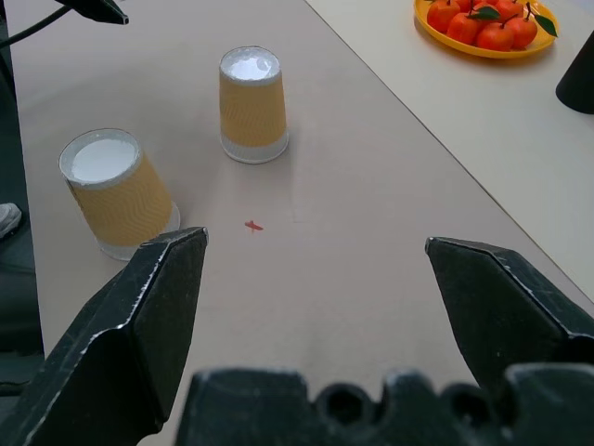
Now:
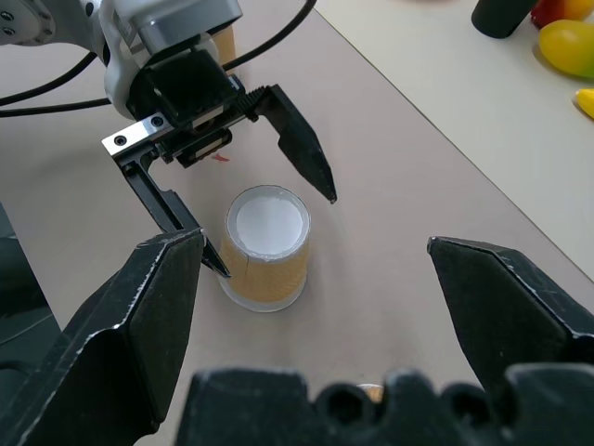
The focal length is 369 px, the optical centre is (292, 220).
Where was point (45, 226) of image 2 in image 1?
[68, 280]
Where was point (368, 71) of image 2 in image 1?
[429, 143]
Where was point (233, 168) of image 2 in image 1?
[267, 238]
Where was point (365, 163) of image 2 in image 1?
[416, 246]
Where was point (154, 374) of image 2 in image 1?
on the gripper
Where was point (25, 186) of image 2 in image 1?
[60, 236]
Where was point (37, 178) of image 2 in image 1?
[73, 230]
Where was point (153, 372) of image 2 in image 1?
on the gripper
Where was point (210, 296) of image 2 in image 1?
hidden
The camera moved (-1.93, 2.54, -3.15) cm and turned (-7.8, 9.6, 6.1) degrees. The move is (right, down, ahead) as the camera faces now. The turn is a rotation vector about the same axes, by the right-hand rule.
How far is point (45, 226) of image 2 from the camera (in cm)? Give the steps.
In image 1: (68, 280)
Lens distortion: small
Corrected for the turn = (68, 280) rotated by (7.8, -9.6, -6.1) degrees = (-15, 263)
Shift in x = -15 - 45 = -60 px
Pixels from centre = -15 - 292 = -307 px
Depth = (focal length · move right - pixels from centre · move ahead) / shift = (369 · (-1.93) - (-307) · (-3.15)) / (-60) = (-712.17 - 967.05) / (-60) = -1679.22 / (-60) = 28.0 cm
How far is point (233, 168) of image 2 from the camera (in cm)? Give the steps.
In image 1: (267, 238)
Lens distortion: small
Corrected for the turn = (267, 238) rotated by (7.8, -9.6, -6.1) degrees = (203, 193)
Shift in x = 203 - 233 = -30 px
Pixels from centre = 203 - 292 = -89 px
Depth = (focal length · move right - pixels from centre · move ahead) / shift = (369 · (-1.93) - (-89) · (-3.15)) / (-30) = (-712.17 - 280.35) / (-30) = -992.52 / (-30) = 33.1 cm
